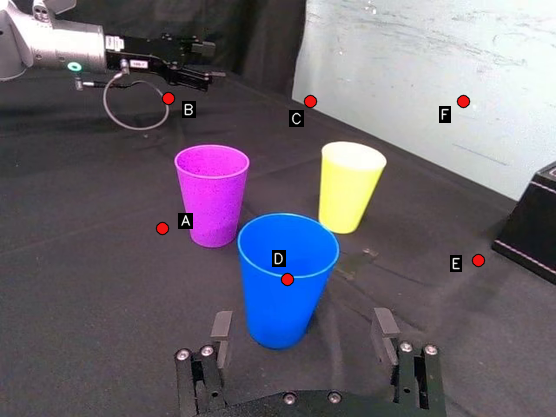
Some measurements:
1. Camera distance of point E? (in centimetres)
36
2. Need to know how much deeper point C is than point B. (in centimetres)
42
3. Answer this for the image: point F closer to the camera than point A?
No.
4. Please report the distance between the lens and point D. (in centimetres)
19
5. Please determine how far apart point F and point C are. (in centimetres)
49
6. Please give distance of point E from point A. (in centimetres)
33
